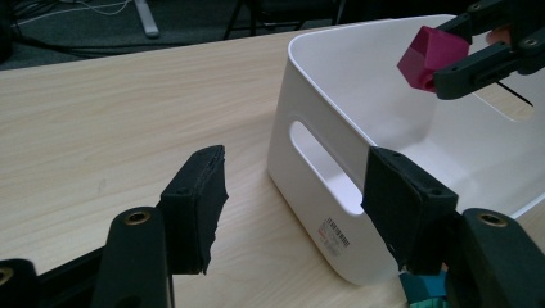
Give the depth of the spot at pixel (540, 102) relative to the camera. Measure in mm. Around 278 millimetres.
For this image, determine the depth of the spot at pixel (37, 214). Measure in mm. Around 242 millimetres.
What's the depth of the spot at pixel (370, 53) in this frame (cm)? Around 28.5 centimetres.
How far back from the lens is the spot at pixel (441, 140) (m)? Around 0.369 metres.
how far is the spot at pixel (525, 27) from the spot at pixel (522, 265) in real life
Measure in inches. Around 8.4 inches.
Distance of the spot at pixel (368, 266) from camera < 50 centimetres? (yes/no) Yes.
